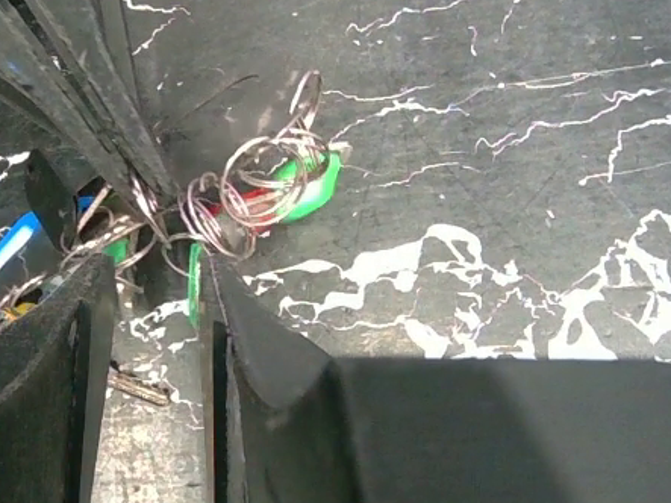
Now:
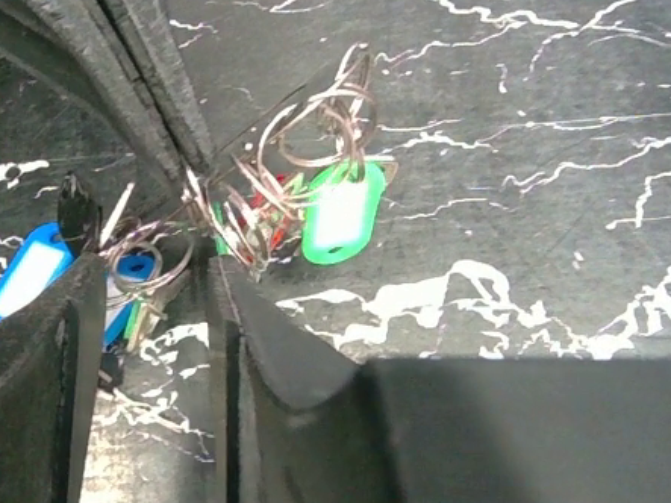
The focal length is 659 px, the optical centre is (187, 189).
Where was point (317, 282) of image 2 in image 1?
[295, 254]
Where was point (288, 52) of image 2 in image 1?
[261, 29]
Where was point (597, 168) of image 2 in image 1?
[568, 125]
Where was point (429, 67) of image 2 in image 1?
[400, 34]
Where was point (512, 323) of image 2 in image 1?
[486, 282]
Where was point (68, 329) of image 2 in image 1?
on the gripper
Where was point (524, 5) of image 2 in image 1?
out of view
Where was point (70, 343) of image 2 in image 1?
on the gripper
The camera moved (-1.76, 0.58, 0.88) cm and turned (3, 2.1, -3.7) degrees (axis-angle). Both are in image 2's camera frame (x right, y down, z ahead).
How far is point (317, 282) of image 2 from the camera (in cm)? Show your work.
Match in image 1: (295, 254)
Lens distortion: small
Corrected for the turn = (295, 254) rotated by (-3, -2.1, 3.7) degrees = (265, 295)
Shift in x = 265 - 317 = -52 px
Pixels from centre = 265 - 187 = 78 px
Depth = (focal length × move right - pixels from centre × move ahead) / shift = (659 × (-1.76) - 78 × 0.88) / (-52) = (-1159.84 - 68.64) / (-52) = -1228.48 / (-52) = 23.6 cm
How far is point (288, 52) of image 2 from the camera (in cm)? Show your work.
Match in image 1: (261, 29)
Lens distortion: small
Corrected for the turn = (261, 29) rotated by (-3, -2.1, 3.7) degrees = (245, 70)
Shift in x = 245 - 288 = -43 px
Pixels from centre = 245 - 187 = 58 px
Depth = (focal length × move right - pixels from centre × move ahead) / shift = (659 × (-1.76) - 58 × 0.88) / (-43) = (-1159.84 - 51.04) / (-43) = -1210.88 / (-43) = 28.2 cm
